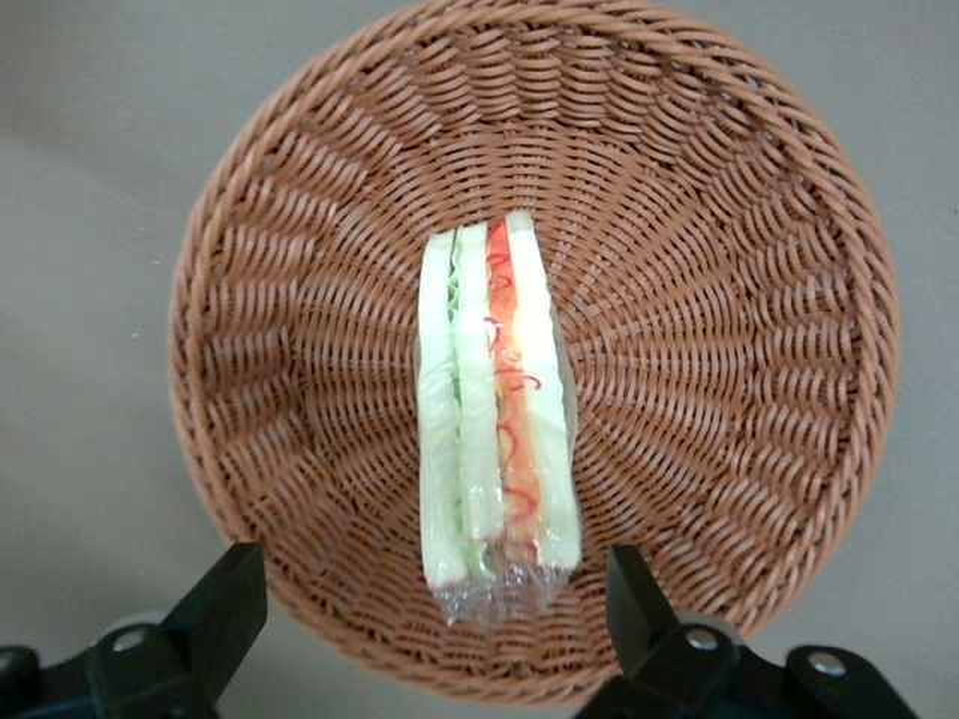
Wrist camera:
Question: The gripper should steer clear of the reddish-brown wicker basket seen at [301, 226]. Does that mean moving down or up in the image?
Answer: down

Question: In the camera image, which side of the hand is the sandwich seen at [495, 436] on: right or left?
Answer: right

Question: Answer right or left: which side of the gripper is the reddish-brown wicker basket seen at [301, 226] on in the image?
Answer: left

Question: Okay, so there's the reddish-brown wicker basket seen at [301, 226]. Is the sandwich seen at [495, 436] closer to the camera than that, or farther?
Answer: closer

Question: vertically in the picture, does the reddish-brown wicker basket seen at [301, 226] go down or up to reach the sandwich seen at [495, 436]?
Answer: down

